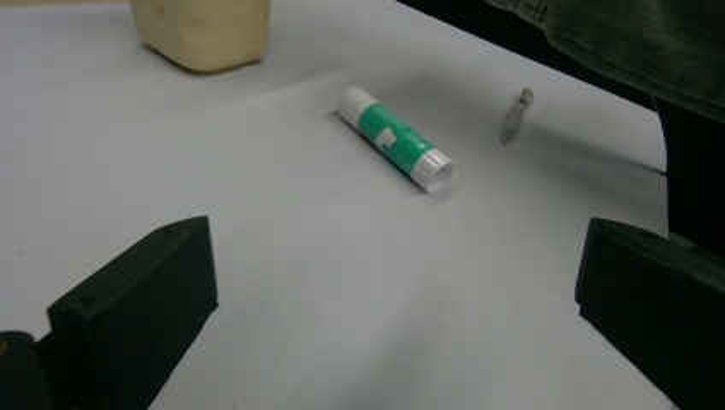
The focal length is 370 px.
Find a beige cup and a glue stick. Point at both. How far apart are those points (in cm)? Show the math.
Beige cup: pixel (207, 33), depth ≈ 26.1 cm
Glue stick: pixel (426, 166), depth ≈ 23.1 cm
Gap in the image plane ≈ 17.8 cm
Depth gap = 26.1 - 23.1 = 3.0 cm
Straight-line distance = sqrt(gap in the image plane^2 + depth gap^2) = sqrt(17.8^2 + 3.0^2) = 18.1 cm
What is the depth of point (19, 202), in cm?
16.7
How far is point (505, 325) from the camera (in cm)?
18.2
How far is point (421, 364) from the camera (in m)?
0.156
